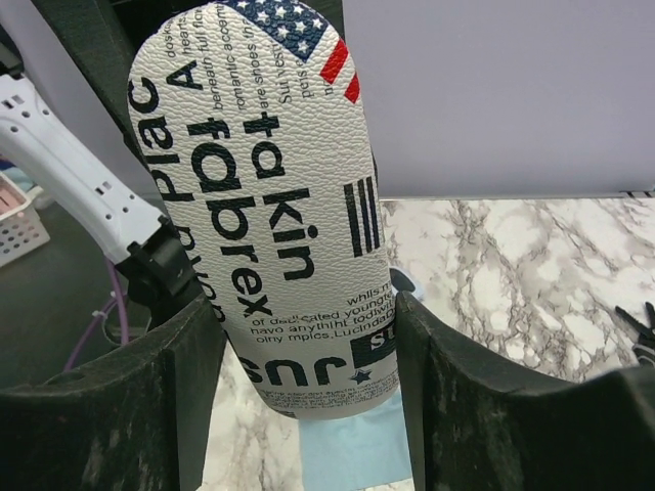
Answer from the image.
Relative to the camera, point (477, 331) sits at a depth of 508 millimetres.
A straight line from point (477, 331) to point (292, 43) would be 485 millimetres long.
Along the camera's viewing axis, point (603, 410) is 31 millimetres out.
The distance between the lens and point (513, 49) is 567 millimetres.
The Euclidean distance from point (117, 175) to point (603, 410) measures 830 millimetres.
